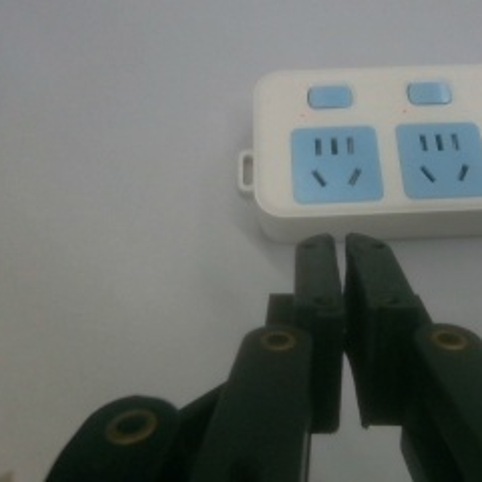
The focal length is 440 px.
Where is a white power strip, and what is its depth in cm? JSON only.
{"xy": [456, 149], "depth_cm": 17.5}
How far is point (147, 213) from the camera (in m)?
0.20
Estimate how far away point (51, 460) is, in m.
0.16
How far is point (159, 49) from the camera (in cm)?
23.3
